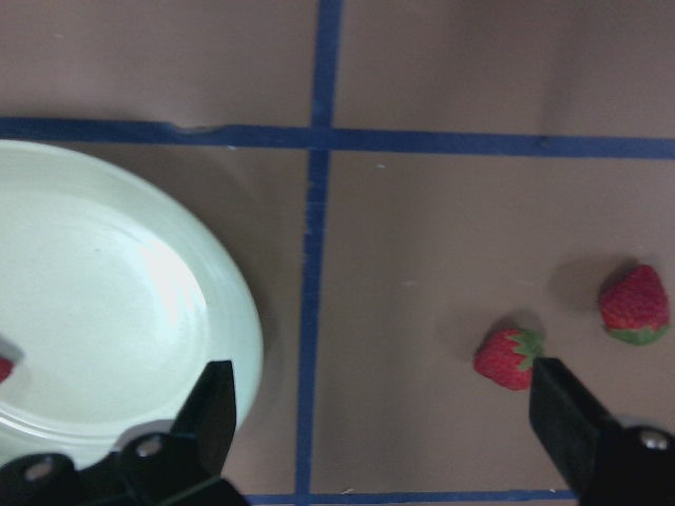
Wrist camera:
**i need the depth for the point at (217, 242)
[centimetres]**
I'd estimate 20.8 cm.

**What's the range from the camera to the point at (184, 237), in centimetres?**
I'd estimate 21.4 cm.

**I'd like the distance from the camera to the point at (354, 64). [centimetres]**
It's about 20.1 cm away.

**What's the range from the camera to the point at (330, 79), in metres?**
It's 0.203 m away.

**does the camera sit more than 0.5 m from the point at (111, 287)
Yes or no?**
No

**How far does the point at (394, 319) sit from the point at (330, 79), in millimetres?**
Around 125 mm, point to point.

